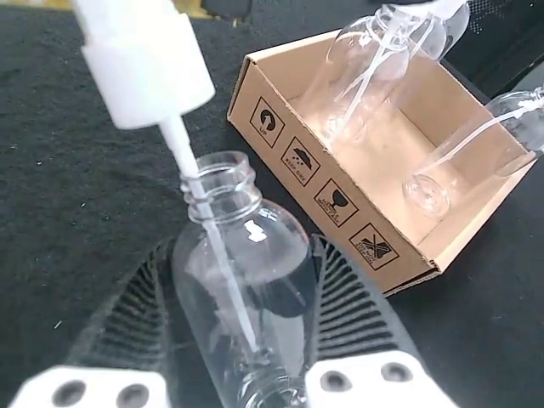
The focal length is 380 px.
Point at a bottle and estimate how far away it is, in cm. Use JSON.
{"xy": [250, 314], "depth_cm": 12.0}
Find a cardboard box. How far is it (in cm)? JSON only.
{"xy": [348, 190], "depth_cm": 20.3}
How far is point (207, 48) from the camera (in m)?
0.29
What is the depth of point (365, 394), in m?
0.08
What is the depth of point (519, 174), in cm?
24.5
